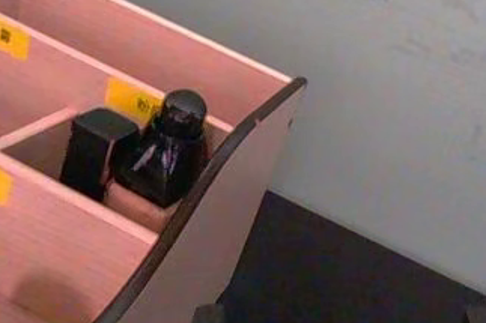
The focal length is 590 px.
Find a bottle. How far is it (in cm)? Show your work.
Pixel: (164, 164)
Edge pixels: (141, 195), (204, 103)
Size in pixels = √((204 - 141)² + (195 - 103)²) = 112 px
Actual size ≈ 4.1 cm
Distance from the camera = focal length × actual size / size in pixels = 590 × 4.1 / 112 = 21.6 cm
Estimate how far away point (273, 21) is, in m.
0.42
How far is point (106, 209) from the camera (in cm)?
20.8
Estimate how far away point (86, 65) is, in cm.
25.8
